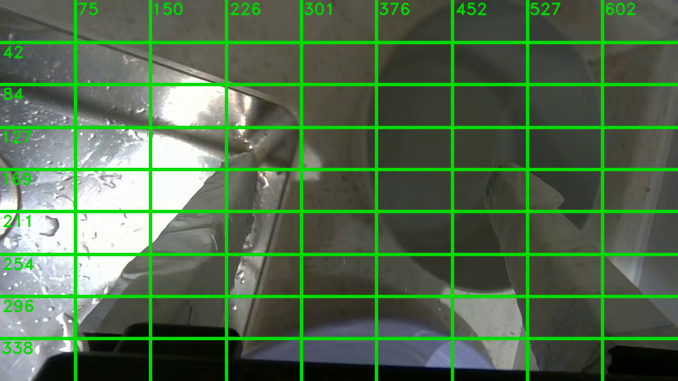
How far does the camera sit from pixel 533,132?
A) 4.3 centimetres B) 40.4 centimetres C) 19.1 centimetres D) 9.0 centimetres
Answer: C)
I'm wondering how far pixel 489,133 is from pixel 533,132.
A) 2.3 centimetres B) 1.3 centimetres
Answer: A)
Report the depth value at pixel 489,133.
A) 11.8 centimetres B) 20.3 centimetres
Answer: B)
